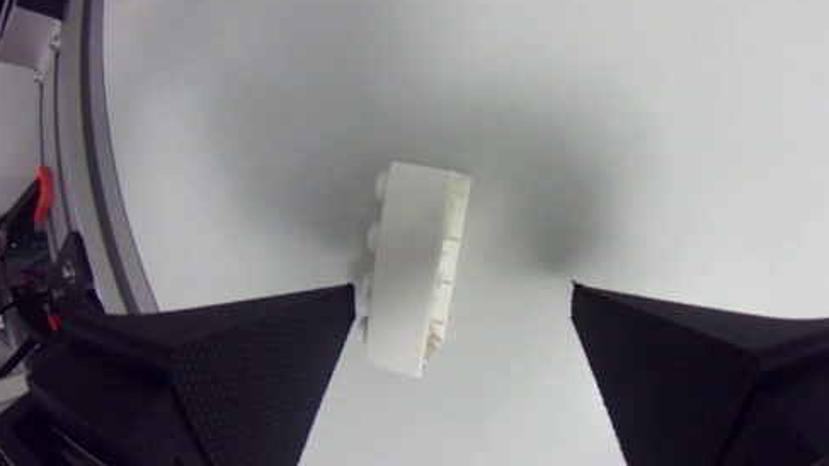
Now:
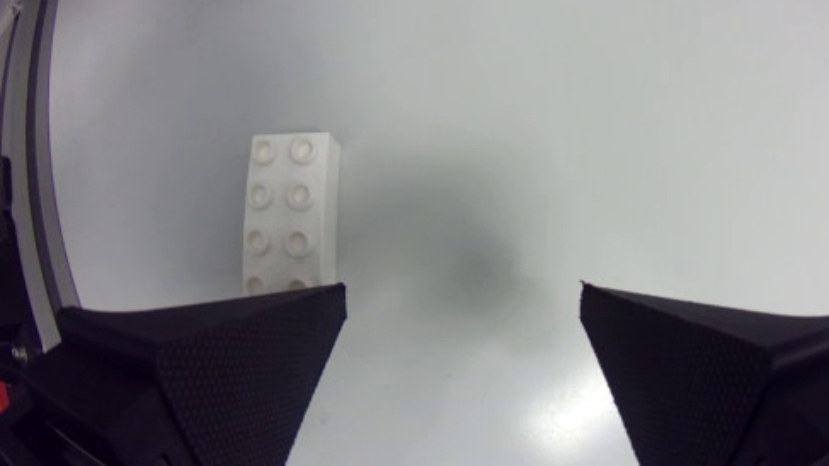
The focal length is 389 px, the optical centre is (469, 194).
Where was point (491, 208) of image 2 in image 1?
hidden
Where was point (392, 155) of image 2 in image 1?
[516, 274]
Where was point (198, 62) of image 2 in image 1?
[273, 130]
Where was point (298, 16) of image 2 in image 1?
[391, 77]
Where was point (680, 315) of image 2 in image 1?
on the gripper
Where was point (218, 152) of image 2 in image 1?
[315, 247]
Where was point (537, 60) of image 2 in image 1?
[686, 156]
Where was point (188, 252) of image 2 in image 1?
hidden
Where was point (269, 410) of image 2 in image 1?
on the gripper
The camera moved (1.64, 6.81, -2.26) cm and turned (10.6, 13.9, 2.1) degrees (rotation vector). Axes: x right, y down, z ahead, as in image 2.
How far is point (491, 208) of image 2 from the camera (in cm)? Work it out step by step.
Match in image 1: hidden, so can't triangulate
Depth ≈ 15.0 cm
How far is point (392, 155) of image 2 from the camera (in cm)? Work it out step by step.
Match in image 1: (516, 274)
Lens distortion: small
Corrected for the turn = (516, 274) rotated by (-10.6, -13.9, -2.1) degrees = (425, 353)
Shift in y = 353 - 155 = 198 px
Pixels from centre = 353 - 194 = 159 px
Depth = (focal length · move down - pixels from centre · move ahead) / shift = (389 · 6.81 - 159 · (-2.26)) / 198 = (2649.09 - (-359.34)) / 198 = 3008.43 / 198 = 15.2 cm
